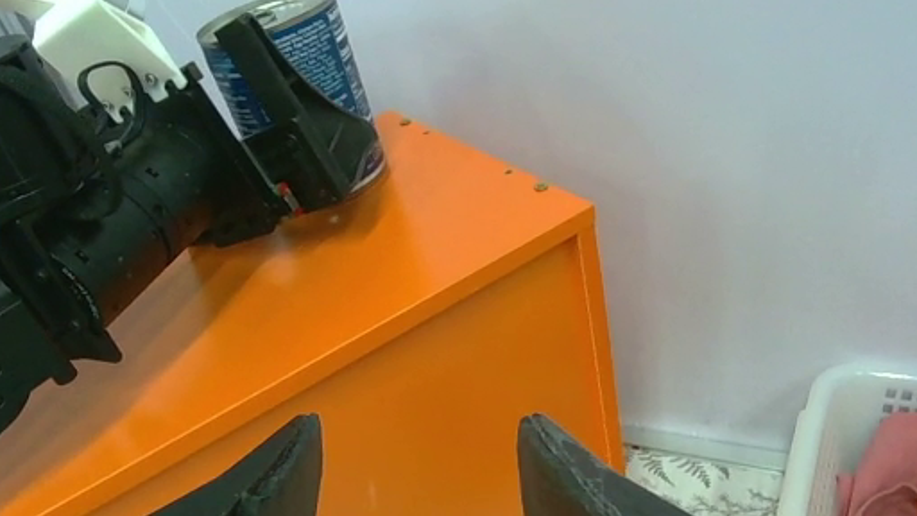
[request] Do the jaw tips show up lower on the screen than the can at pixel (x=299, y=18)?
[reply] yes
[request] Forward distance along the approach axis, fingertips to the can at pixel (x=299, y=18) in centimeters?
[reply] 29.3 centimetres
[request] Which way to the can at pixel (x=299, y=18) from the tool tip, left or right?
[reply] left
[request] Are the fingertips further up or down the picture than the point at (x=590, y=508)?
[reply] up
